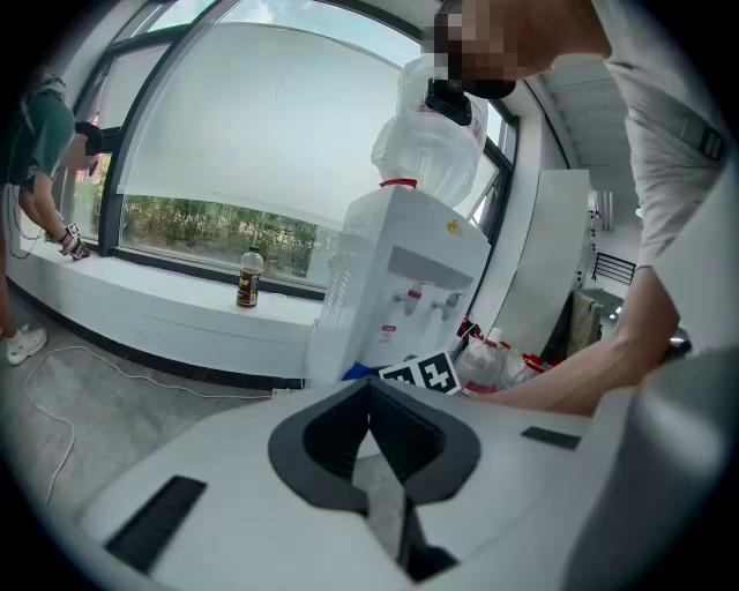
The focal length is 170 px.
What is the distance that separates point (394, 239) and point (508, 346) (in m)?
1.165

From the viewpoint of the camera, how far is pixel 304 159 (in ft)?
2.330

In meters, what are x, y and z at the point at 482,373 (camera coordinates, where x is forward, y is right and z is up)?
(0.847, 0.638, -0.444)

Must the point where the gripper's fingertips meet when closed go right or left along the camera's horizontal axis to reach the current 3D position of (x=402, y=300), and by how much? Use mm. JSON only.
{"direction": "right", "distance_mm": 57}

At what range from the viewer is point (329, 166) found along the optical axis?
761mm

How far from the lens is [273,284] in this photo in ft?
2.662

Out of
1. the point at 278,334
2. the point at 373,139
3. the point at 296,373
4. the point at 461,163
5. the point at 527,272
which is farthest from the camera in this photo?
the point at 527,272

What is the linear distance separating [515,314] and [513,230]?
0.662m

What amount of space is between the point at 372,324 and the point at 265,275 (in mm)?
781

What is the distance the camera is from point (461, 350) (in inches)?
45.21

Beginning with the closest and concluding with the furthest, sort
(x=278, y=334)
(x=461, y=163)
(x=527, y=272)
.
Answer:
(x=461, y=163), (x=278, y=334), (x=527, y=272)

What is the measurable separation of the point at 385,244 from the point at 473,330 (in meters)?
1.299

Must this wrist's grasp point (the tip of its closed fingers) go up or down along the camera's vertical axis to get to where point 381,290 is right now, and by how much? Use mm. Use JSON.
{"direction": "up", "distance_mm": 63}

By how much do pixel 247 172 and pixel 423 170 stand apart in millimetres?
852

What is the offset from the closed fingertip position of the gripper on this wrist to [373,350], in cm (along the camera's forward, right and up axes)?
(26.7, 0.0, -6.8)

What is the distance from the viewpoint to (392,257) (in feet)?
0.959

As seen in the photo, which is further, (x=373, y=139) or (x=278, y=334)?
(x=373, y=139)

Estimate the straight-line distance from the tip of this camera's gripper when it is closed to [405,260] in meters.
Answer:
0.229

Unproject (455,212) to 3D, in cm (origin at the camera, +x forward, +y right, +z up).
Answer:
(28.8, 15.9, 15.4)

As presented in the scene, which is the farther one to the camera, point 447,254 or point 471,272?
point 471,272

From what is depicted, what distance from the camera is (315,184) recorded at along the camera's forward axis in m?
0.773

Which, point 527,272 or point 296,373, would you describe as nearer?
point 296,373

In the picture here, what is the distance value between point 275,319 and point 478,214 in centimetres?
173.3

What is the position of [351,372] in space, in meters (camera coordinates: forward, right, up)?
(0.331, -0.037, -0.153)

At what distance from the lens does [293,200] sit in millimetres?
770

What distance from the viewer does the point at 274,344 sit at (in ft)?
1.987

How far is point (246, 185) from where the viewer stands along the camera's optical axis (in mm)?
664
